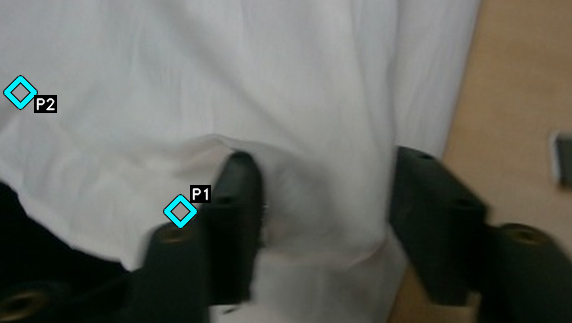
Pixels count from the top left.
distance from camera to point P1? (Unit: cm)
Approximately 14.1 cm

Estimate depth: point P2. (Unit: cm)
Approximately 19.3 cm

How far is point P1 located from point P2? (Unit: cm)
Approximately 12.8 cm

